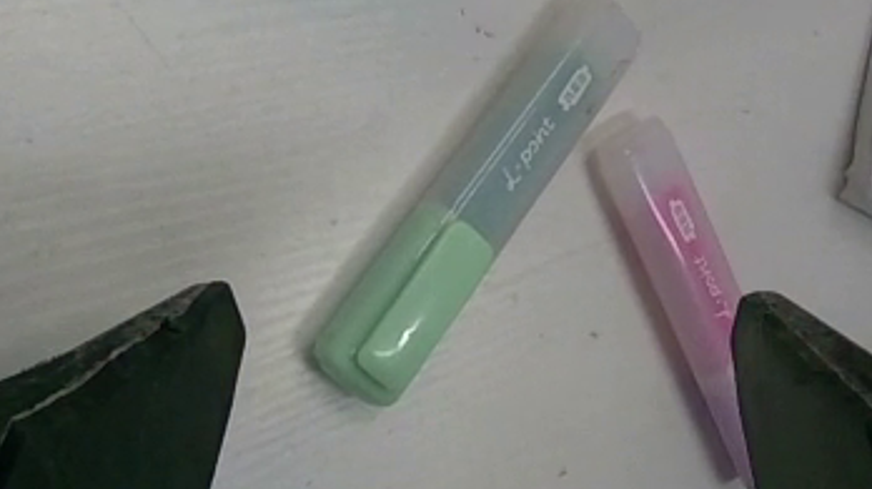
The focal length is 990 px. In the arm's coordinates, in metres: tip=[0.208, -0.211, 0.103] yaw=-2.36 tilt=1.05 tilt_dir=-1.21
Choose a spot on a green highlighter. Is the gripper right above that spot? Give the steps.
Green highlighter: at (372, 347)
Going straight down, the gripper lands at: (275, 283)
Offset right in the picture ≈ 0.016 m
Offset up in the picture ≈ -0.013 m
Picture right, in the arm's axes = (cos(yaw), sin(yaw)) = (cos(-2.36), sin(-2.36)) = (-0.710, -0.704)
Picture up, in the arm's axes = (-sin(yaw), cos(yaw)) = (0.704, -0.710)
Move = offset right · picture right + offset up · picture up = 0.016 · (-0.710, -0.704) + (-0.013) · (0.704, -0.710) = (-0.021, -0.002) m
Goal = tip + move = (0.208, -0.211) + (-0.021, -0.002) = (0.187, -0.213) m
Length of the move = √((-0.021)² + (-0.002)²) = 0.021 m
Lined up (within 0.02 m)? 0.021 ≥ 0.02, so no
